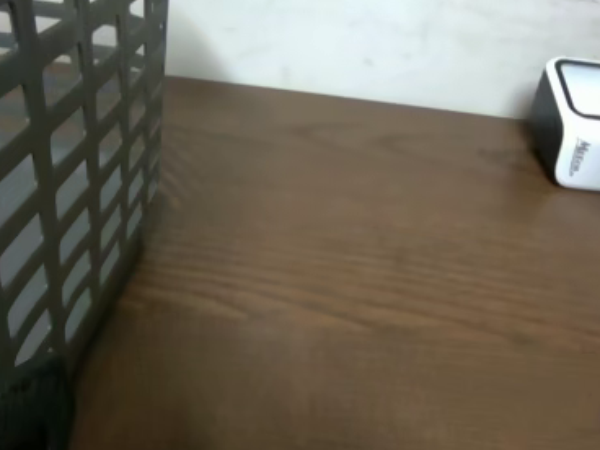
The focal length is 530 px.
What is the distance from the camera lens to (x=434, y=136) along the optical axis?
522 millimetres

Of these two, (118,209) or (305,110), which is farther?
(305,110)

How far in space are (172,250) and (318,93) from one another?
294 millimetres

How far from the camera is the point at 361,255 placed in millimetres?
365

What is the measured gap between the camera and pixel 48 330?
0.228 metres

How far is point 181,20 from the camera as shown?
55.3 cm

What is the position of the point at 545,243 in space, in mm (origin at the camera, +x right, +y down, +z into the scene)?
(189, 15, 393)

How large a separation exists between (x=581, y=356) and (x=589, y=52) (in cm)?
36.8

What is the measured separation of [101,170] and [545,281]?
0.953 feet

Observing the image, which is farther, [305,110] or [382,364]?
[305,110]

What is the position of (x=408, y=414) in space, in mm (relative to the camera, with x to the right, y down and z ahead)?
(55, 96, 268)

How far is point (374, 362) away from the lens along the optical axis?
0.293m

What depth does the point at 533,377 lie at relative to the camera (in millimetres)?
292

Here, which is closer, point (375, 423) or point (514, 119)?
point (375, 423)

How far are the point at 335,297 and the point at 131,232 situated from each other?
0.418ft

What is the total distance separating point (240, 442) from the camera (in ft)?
0.821

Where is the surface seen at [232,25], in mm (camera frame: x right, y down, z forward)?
(-69, -208, 550)

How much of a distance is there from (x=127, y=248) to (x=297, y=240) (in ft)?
0.369

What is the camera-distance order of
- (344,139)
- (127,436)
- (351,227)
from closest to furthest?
(127,436) < (351,227) < (344,139)

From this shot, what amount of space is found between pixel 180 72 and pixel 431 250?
14.12 inches

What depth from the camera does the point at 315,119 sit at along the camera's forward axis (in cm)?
52.8

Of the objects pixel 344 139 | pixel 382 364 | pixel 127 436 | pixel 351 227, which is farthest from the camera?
pixel 344 139

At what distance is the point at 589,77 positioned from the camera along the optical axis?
474mm
